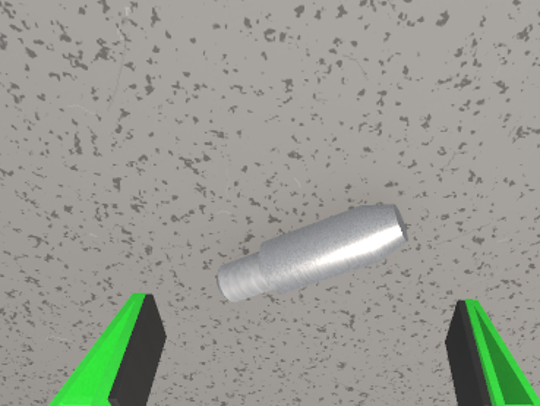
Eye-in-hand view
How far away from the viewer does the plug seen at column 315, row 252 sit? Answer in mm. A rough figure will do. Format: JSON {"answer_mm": 106}
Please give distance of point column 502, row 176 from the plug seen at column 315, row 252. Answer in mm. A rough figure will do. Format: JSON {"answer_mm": 44}
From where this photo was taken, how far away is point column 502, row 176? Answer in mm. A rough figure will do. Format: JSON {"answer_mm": 104}
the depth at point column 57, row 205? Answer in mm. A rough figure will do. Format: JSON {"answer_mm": 121}
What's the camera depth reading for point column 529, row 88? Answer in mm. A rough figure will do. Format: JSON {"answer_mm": 92}
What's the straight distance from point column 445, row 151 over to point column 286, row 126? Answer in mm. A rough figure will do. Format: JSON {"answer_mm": 34}
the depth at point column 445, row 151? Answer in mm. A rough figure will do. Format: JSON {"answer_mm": 102}
